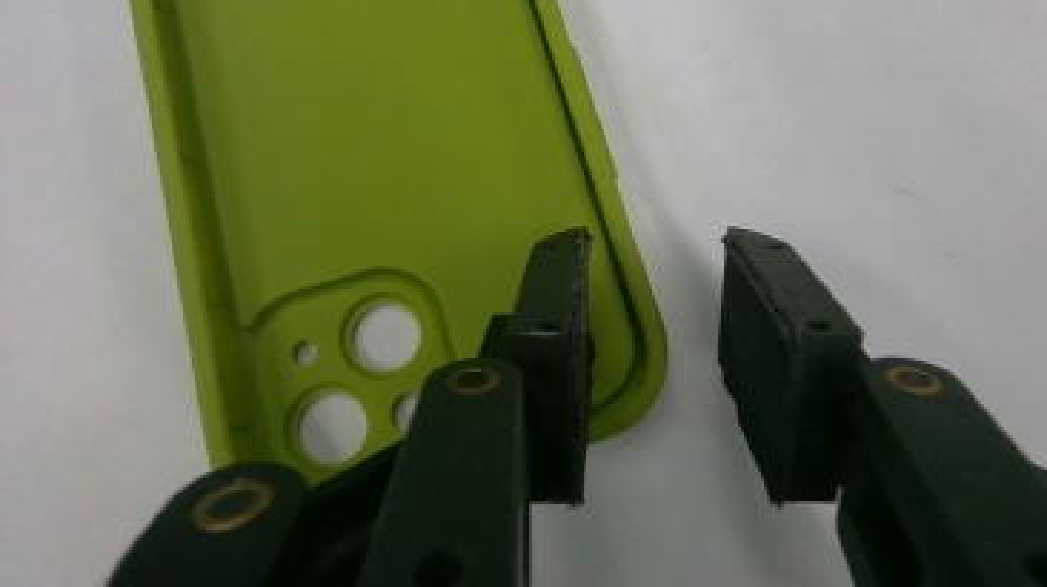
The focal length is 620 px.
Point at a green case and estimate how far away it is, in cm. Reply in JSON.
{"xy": [381, 147], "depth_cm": 12.3}
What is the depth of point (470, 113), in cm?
12.5
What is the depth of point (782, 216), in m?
0.124
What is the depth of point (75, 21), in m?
0.125
